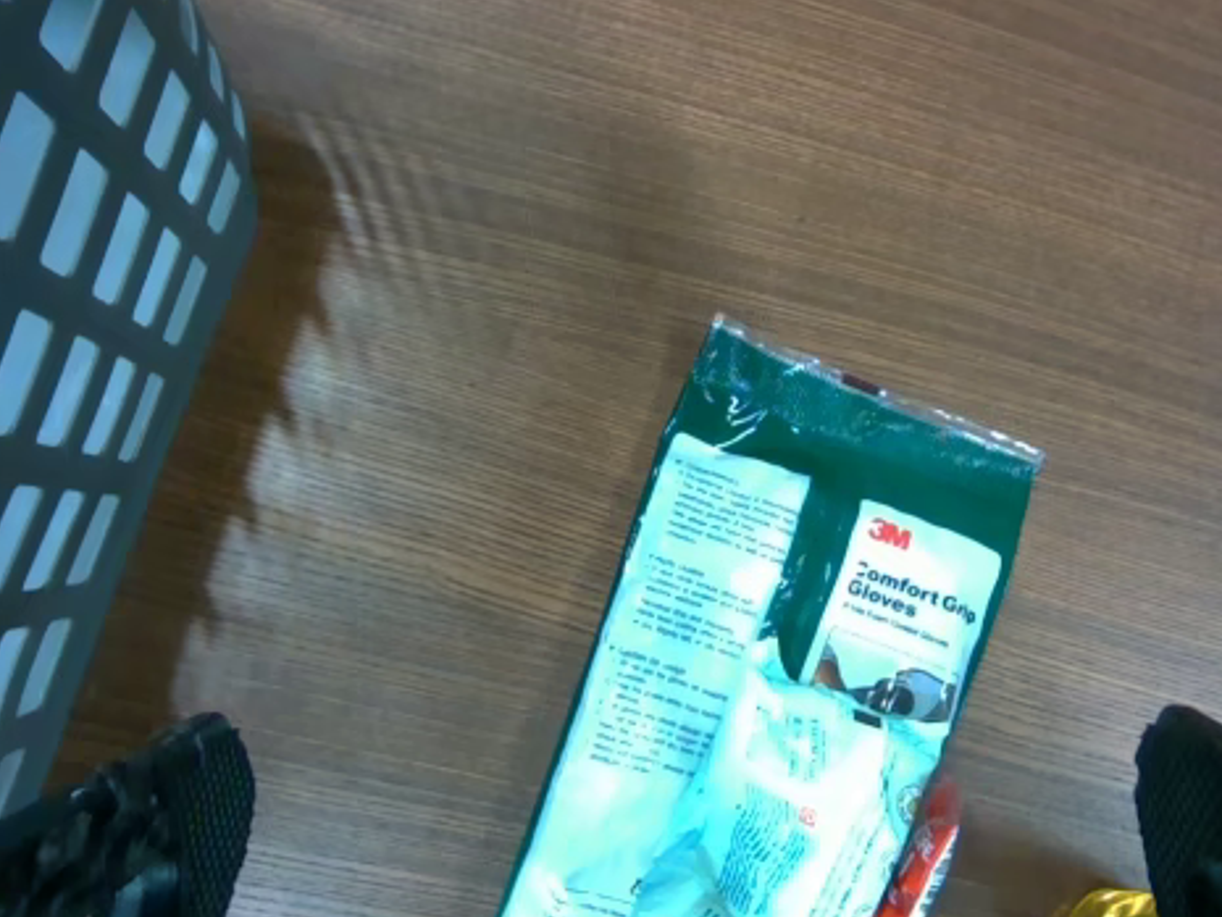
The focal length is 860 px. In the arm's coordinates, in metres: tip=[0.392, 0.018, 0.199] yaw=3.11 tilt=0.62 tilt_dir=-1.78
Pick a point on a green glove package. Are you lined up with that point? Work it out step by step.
Green glove package: at (818, 553)
Spot straight below the gripper: (621, 643)
Gap right in the picture ≈ 0.069 m
Gap up in the picture ≈ 0.031 m
Picture right, in the arm's axes = (cos(yaw), sin(yaw)) = (cos(3.11), sin(3.11)) = (-1.000, 0.032)
Picture up, in the arm's axes = (-sin(yaw), cos(yaw)) = (-0.032, -1.000)
Move = gap right × picture right + gap up × picture up = 0.069 × (-1.000, 0.032) + 0.031 × (-0.032, -1.000) = (-0.070, -0.029) m
New position = tip + move = (0.392, 0.018) + (-0.070, -0.029) = (0.322, -0.011) m
Distance to move = √((-0.070)² + (-0.029)²) = 0.076 m
Lined up (within 0.02 m)? 0.076 ≥ 0.02, so no
